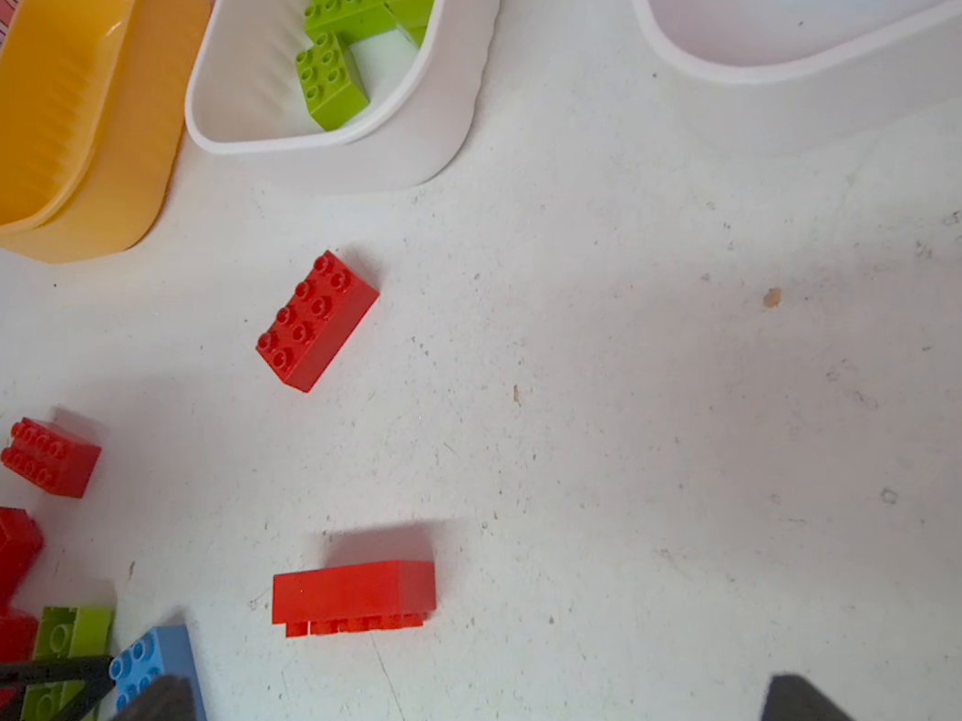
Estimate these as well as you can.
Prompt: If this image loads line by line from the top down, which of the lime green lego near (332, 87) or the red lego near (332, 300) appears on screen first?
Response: The lime green lego

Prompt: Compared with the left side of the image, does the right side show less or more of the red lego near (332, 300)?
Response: Less

